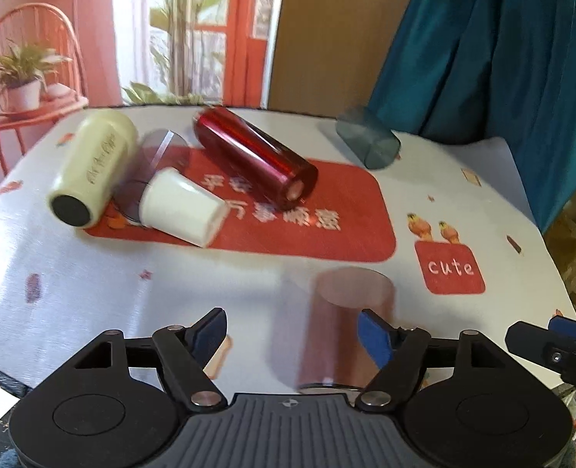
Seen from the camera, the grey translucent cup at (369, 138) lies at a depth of 38 cm.
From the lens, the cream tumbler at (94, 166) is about 25 cm away.
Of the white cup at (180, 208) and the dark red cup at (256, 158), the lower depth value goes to the white cup.
